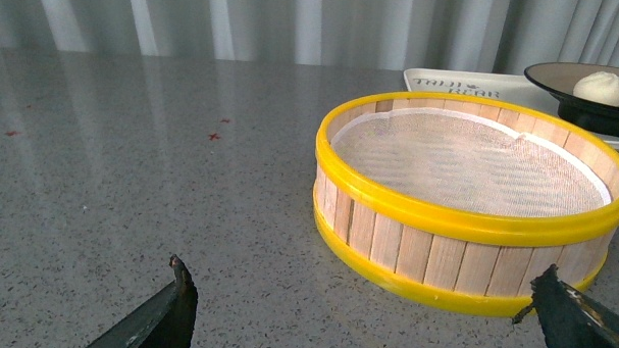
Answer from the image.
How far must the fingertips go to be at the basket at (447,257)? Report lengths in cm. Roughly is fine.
13
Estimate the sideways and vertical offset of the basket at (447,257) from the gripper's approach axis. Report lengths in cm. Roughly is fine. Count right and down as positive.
6, 7
